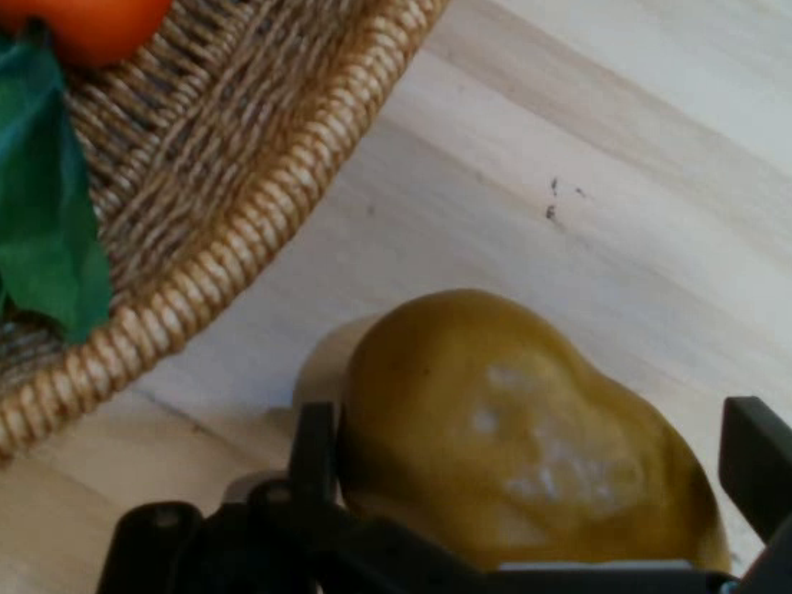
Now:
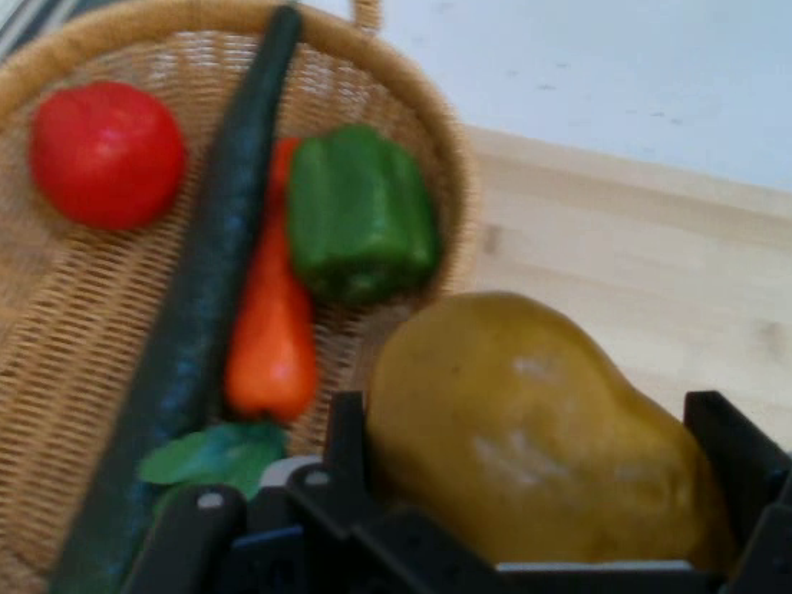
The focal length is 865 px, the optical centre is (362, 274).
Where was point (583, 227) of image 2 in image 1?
out of view
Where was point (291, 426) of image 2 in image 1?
[106, 83]
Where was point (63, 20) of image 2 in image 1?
out of view
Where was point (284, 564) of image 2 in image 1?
moved
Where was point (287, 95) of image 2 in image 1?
out of view
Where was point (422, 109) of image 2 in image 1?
out of view
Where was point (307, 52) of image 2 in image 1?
out of view
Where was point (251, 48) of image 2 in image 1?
out of view
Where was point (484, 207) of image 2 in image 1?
out of view
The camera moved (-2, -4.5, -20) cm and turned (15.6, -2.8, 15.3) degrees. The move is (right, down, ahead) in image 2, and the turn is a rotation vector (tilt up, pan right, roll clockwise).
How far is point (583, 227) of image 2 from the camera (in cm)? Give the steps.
Match in image 1: out of view, so can't triangulate
Depth ≈ 48.9 cm
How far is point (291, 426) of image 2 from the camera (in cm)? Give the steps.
Match in image 1: (106, 83)
Lens distortion: small
Corrected for the turn = (106, 83) rotated by (-15.6, 2.8, -15.3) degrees = (145, 386)
Disparity in x = 145 - 291 = -146 px
Pixels from centre = 145 - 362 = -217 px
Depth = (focal length × move right - pixels from centre × move ahead) / disparity = (865 × (-2) - (-217) × (-20)) / (-146) = (-1730 - 4340) / (-146) = -6070 / (-146) = 41.6 cm
